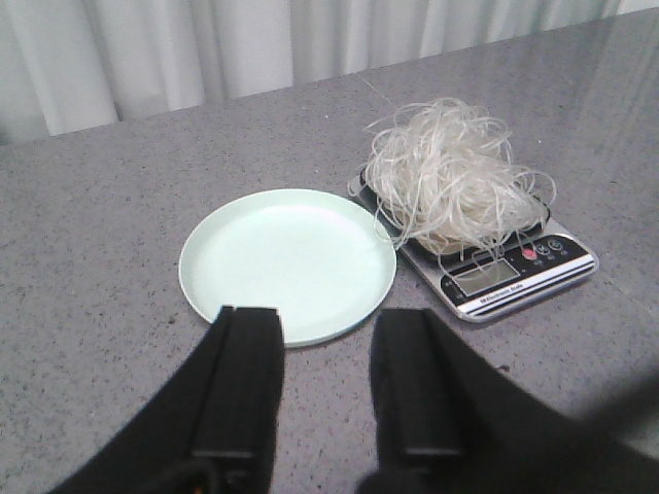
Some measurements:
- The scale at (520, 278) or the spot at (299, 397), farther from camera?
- the scale at (520, 278)
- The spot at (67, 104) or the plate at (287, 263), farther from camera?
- the spot at (67, 104)
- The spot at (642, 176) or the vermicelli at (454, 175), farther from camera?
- the spot at (642, 176)
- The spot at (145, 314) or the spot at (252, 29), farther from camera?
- the spot at (252, 29)
